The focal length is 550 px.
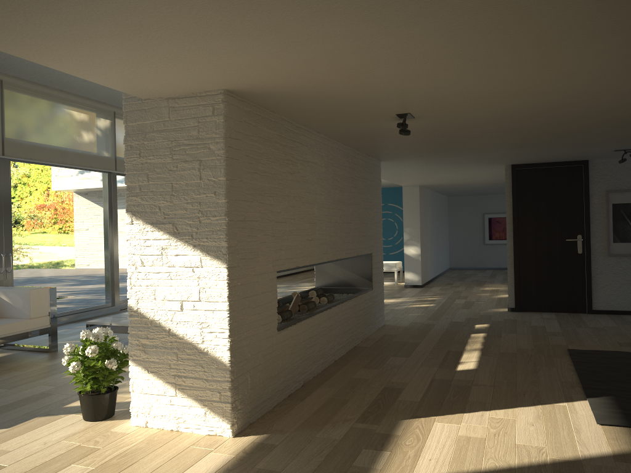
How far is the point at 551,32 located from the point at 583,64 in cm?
59

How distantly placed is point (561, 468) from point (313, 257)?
90.5 inches

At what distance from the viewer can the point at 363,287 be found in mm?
6119

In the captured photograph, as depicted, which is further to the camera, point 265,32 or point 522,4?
point 265,32

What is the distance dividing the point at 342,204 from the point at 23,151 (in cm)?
410

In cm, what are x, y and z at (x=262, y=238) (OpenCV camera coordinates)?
(-34, 5, 347)

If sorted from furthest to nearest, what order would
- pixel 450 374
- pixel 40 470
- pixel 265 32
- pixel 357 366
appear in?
1. pixel 357 366
2. pixel 450 374
3. pixel 40 470
4. pixel 265 32

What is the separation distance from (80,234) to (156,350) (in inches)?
191

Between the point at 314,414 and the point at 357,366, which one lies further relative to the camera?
the point at 357,366

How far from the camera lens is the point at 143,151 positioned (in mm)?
3249

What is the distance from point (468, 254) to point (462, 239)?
0.41m

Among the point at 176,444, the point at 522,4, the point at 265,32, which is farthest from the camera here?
the point at 176,444

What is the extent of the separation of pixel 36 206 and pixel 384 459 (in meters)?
5.76

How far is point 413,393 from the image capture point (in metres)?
3.80

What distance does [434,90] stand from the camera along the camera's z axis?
319cm

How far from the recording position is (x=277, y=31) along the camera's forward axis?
2.19 m

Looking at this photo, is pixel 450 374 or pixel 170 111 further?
pixel 450 374

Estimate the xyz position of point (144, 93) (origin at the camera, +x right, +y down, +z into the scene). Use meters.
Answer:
(-0.98, -0.77, 3.12)

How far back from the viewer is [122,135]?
27.0ft

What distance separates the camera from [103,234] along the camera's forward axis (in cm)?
790

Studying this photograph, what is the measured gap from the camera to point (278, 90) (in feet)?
10.2

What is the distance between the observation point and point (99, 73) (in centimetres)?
270

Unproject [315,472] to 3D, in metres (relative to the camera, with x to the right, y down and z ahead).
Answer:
(0.00, 1.16, 2.60)
